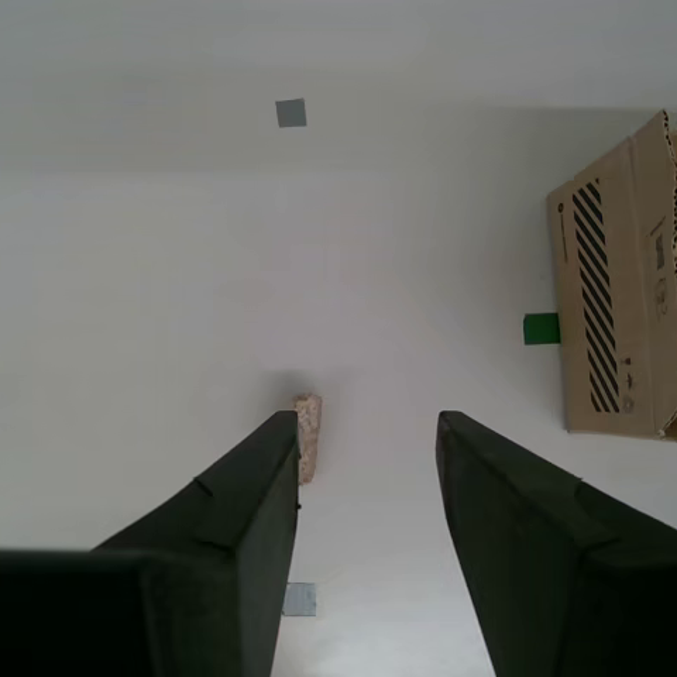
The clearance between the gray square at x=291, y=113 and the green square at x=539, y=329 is 23.8 cm.
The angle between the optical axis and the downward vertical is 9 degrees.
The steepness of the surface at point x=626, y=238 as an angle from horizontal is 86 degrees.
